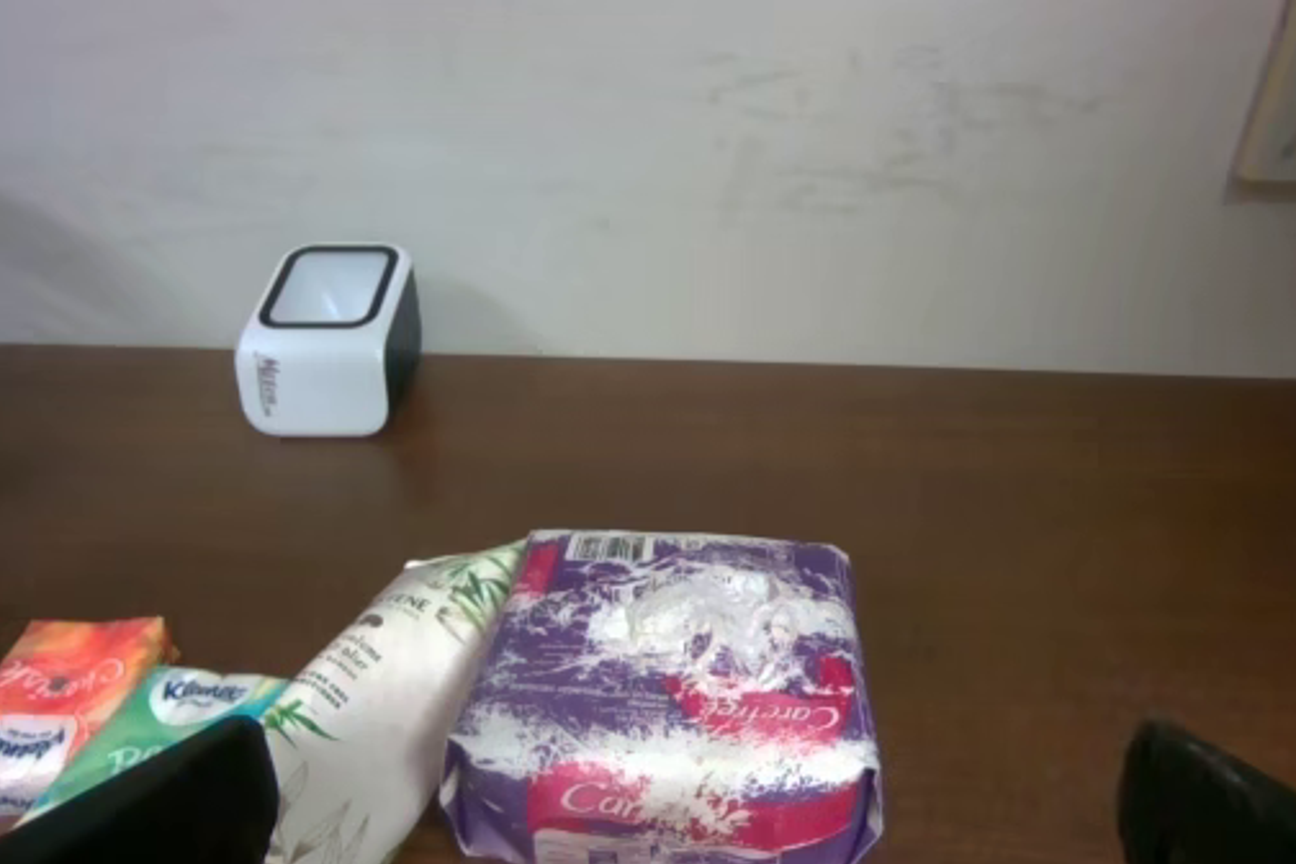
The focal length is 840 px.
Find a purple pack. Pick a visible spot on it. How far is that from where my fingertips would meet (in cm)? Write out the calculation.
Where the fingertips would meet: at (682, 766), depth ≈ 9.5 cm
Purple pack: at (667, 759), depth ≈ 23.9 cm
Forward = object depth - fingertip depth = 23.9 - 9.5 = 14.4 cm
Right of the fingertips ≈ -0.5 cm
Down from the fingertips ≈ 5.1 cm
Straight-line distance = sqrt(forward^2 + right^2 + down^2) = sqrt(14.4^2 + (-0.5)^2 + 5.1^2) = 15.3 cm
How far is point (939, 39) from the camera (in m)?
0.516
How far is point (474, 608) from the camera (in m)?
0.333
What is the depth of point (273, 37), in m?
0.536
